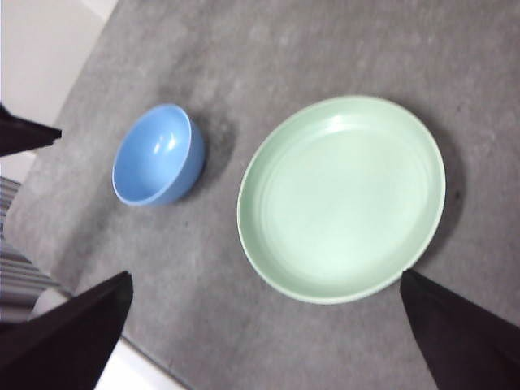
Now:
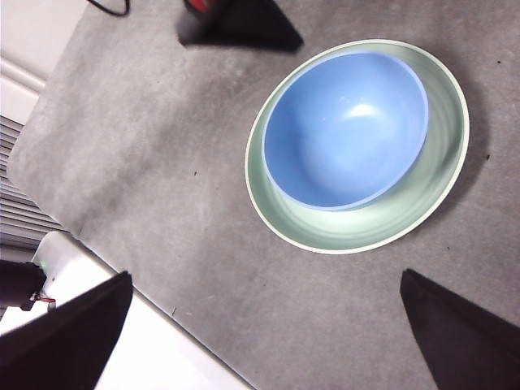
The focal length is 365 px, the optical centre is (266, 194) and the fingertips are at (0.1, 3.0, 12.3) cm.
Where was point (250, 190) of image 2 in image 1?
[239, 238]
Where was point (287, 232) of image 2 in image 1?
[277, 279]
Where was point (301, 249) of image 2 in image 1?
[293, 294]
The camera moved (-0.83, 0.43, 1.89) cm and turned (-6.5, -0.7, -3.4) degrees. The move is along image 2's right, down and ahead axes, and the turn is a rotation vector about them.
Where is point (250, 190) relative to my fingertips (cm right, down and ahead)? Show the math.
Same point in image 1: (239, 238)
Lens distortion: small
Without the rotation = (239, 238) rotated by (6.5, 0.7, 3.4) degrees = (242, 195)
Shift in x = 242 − 250 = -8 px, too small to triangulate
Estimated depth ≈ 35.0 cm
Right of the camera = (x − centre x) × depth / focal length = (250 − 266) × 35.0 / 365 = -1.5 cm
Down from the camera = (y − centre y) × depth / focal length = (190 − 194) × 35.0 / 365 = -0.4 cm
Offset = (right, down, depth) − fingertips = (-1.5, -0.4, 35.0) − (0.1, 3.0, 12.3) = (-1.6, -3.4, 22.7) cm
Between the fingers? no
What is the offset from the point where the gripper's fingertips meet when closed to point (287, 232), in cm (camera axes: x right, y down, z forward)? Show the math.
Same point in image 1: (277, 279)
Lens distortion: small
Without the rotation = (277, 279) rotated by (6.5, 0.7, 3.4) degrees = (277, 237)
Shift in x = 277 − 287 = -10 px
Pixels from centre = 277 − 266 = 11 px
Depth = (focal length × move right − pixels from centre × move ahead) / shift = (365 × (-0.83) − 11 × 1.89) / (-10) = (-302.95 − 20.79) / (-10) = -323.74 / (-10) = 32.4 cm
Right of the camera = (x − centre x) × depth / focal length = (287 − 266) × 32.4 / 365 = 1.9 cm
Down from the camera = (y − centre y) × depth / focal length = (232 − 194) × 32.4 / 365 = 3.4 cm
Offset = (right, down, depth) − fingertips = (1.9, 3.4, 32.4) − (0.1, 3.0, 12.3) = (1.8, 0.4, 20.1) cm
Between the fingers? no
